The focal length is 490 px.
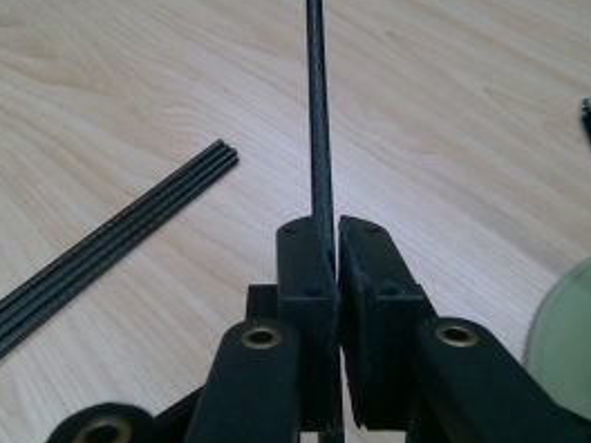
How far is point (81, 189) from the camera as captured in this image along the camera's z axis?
0.871 ft

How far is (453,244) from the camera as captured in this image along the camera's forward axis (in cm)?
23.9

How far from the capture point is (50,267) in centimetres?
23.8

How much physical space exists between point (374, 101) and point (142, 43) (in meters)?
0.163

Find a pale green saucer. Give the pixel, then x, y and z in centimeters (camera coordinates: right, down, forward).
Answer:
(580, 345), at (12.1, 5.3, 20.8)

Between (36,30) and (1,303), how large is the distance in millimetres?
211

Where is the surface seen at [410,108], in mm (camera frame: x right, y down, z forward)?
(67, -66, 286)

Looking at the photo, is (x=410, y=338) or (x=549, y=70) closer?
(x=410, y=338)

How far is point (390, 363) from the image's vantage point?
7.5 cm

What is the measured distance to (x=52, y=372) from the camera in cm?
21.5

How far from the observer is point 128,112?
0.294 metres

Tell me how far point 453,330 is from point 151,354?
0.581 feet

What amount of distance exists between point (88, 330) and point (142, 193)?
0.254 ft

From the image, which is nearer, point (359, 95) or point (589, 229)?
point (589, 229)

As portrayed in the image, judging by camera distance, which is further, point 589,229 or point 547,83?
point 547,83

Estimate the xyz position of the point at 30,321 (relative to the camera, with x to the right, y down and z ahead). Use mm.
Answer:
(-124, 47, 224)

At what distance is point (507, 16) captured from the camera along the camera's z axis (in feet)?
1.059

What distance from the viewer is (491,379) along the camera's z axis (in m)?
0.060

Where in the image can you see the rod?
(319,121)
